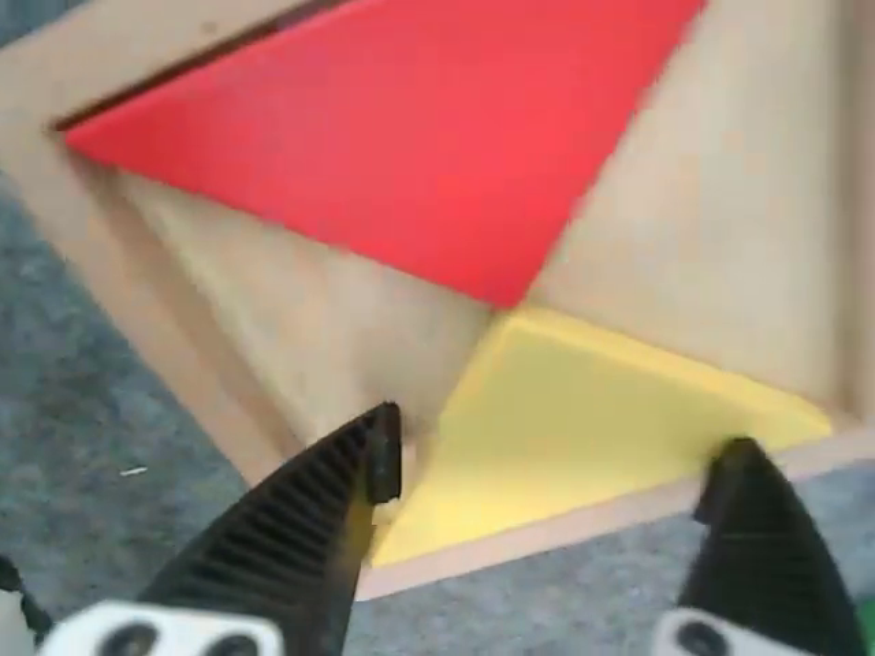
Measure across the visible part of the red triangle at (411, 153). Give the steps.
True span ~ 8.0 cm
Endpoints: (85, 153), (609, 153)
Apparent span = 609 - 85 = 524 px
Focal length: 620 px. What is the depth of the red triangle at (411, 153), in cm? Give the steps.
Distance from the camera = focal length * true span / apparent span = 620 * 8.0 / 524 = 9.5 cm
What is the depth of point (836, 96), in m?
0.095
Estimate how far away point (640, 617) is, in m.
0.166
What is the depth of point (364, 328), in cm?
11.8
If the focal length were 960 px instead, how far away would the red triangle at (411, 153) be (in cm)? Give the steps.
Distance from the camera = focal length * true span / apparent span = 960 * 8.0 / 524 = 14.7 cm
